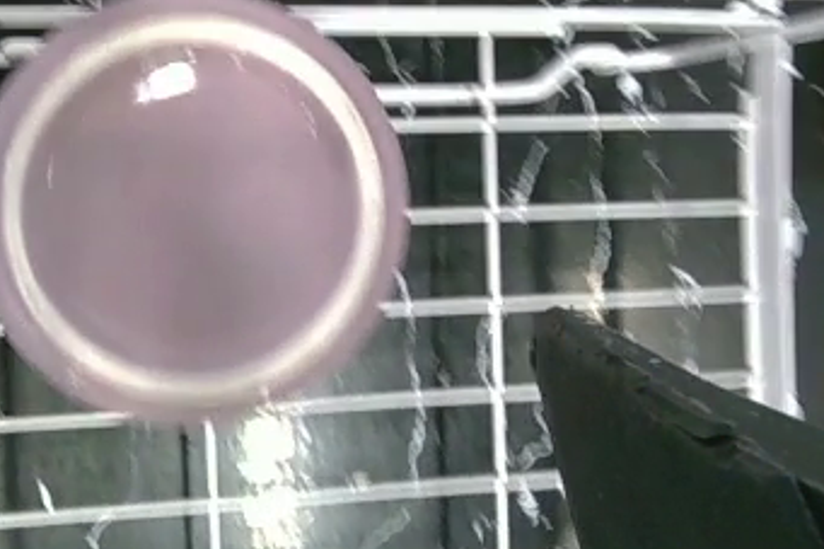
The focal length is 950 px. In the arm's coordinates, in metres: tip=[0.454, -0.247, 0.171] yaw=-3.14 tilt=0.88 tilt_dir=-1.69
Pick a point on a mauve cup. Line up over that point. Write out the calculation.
Mauve cup: at (187, 187)
Going straight down, the gripper lands at: (246, 311)
Error right in the picture ≈ -0.012 m
Error up in the picture ≈ 0.023 m
Picture right, in the arm's axes = (cos(yaw), sin(yaw)) = (cos(-3.14), sin(-3.14)) = (-1.000, -0.002)
Picture up, in the arm's axes = (-sin(yaw), cos(yaw)) = (0.002, -1.000)
Move = error right × picture right + error up × picture up = -0.012 × (-1.000, -0.002) + 0.023 × (0.002, -1.000) = (0.012, -0.023) m
Target = tip + move = (0.454, -0.247) + (0.012, -0.023) = (0.466, -0.270) m
Distance to move = √(0.012² + (-0.023)²) = 0.026 m
Lined up before the move (within 0.02 m)? 0.026 ≥ 0.02, so no
